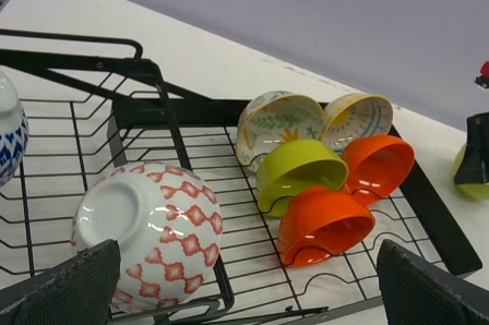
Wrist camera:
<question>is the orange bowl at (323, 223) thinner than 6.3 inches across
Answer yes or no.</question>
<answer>yes</answer>
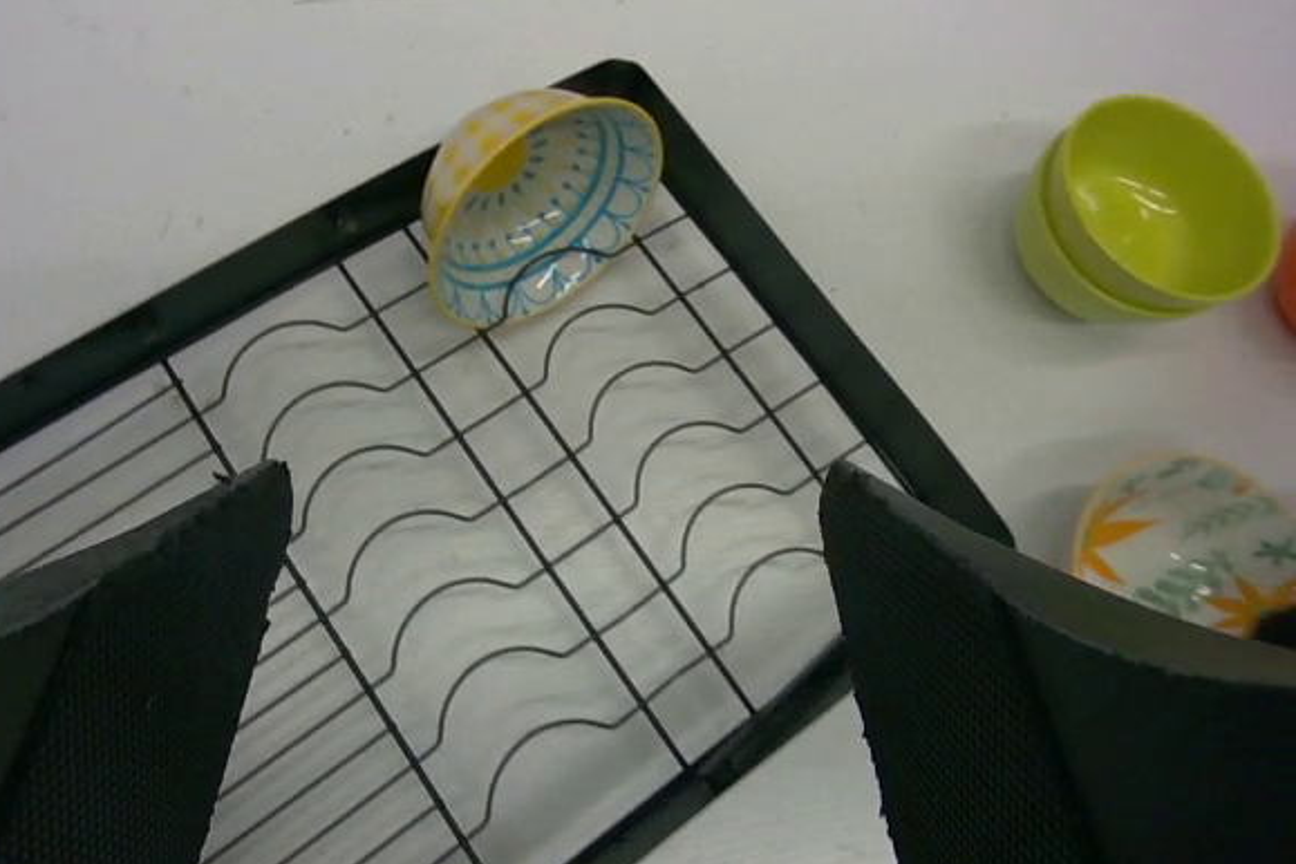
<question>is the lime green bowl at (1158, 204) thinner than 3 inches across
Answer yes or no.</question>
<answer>no</answer>
